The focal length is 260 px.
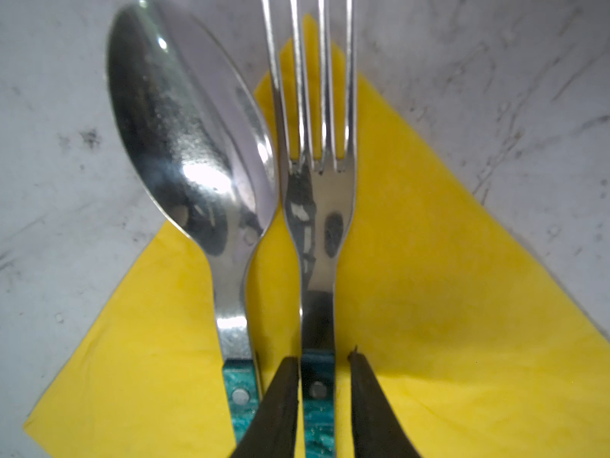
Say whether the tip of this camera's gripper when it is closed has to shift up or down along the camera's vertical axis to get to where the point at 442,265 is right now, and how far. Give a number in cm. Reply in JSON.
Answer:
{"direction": "up", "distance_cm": 3.6}

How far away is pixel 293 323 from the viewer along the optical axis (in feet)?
0.317

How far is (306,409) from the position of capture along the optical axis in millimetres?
94

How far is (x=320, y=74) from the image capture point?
0.239 ft

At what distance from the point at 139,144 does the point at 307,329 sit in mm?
71

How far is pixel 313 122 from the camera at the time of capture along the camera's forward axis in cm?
7.6

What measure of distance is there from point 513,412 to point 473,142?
98mm

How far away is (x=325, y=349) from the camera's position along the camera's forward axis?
0.292ft

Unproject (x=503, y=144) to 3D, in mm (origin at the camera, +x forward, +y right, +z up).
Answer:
(74, 61, 24)

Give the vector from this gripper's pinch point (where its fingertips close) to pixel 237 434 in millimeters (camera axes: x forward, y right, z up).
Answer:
(7, -31, -26)

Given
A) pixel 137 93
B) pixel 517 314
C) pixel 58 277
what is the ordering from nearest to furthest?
pixel 137 93 < pixel 517 314 < pixel 58 277

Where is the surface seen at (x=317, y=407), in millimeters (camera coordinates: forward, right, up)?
(94, 5, -59)

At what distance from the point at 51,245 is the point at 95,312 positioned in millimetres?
29

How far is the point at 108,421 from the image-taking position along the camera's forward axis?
0.402 feet

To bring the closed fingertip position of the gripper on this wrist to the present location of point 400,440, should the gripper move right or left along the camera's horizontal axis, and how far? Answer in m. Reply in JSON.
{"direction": "right", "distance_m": 0.017}

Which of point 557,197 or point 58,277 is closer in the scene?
point 557,197

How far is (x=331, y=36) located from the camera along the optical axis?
7.2 cm

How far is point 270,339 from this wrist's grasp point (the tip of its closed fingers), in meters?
0.020

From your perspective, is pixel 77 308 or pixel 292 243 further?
pixel 77 308

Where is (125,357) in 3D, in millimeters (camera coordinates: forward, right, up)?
(112, -73, -49)

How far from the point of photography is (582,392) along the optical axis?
0.297 feet

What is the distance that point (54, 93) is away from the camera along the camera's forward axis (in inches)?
3.47

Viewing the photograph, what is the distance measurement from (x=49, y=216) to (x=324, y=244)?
0.102m

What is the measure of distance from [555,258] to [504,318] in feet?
0.083

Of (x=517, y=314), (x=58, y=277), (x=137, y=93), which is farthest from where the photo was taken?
(x=58, y=277)

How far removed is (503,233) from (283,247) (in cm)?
7.3
